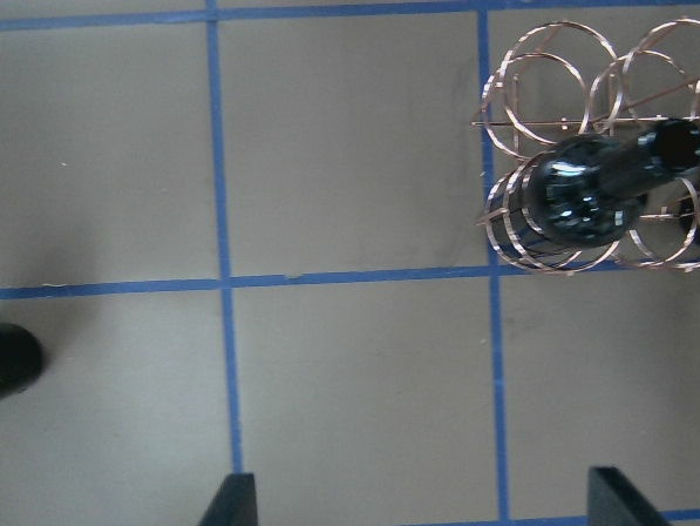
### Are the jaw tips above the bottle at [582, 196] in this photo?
No.

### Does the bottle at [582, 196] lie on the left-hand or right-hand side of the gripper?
Hmm, right.

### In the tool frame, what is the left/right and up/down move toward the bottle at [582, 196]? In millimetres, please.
Shift 107 mm to the right and 94 mm up.

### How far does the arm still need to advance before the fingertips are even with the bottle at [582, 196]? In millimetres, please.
166 mm or so.

